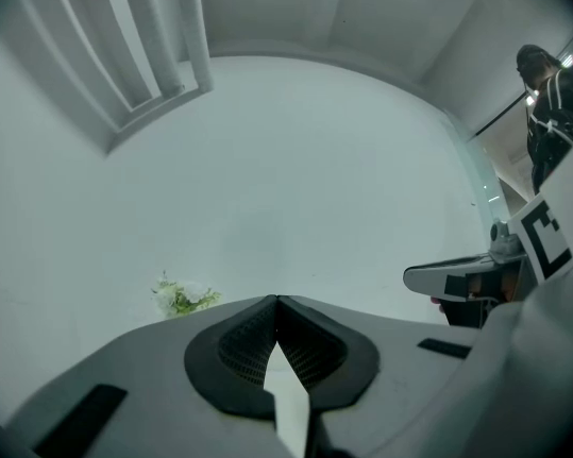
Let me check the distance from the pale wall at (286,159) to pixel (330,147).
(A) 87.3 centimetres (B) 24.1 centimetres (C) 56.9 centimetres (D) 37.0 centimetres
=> (B)
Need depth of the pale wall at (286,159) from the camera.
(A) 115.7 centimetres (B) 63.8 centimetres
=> (B)
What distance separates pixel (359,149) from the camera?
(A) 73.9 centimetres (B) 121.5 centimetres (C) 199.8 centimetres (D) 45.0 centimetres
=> (A)
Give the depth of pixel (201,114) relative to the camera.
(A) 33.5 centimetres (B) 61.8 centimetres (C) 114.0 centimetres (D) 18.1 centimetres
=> (B)
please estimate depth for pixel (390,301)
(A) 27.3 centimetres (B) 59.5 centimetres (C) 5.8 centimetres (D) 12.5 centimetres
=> (B)
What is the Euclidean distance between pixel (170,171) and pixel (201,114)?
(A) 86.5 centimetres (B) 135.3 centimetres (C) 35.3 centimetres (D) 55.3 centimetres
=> (C)
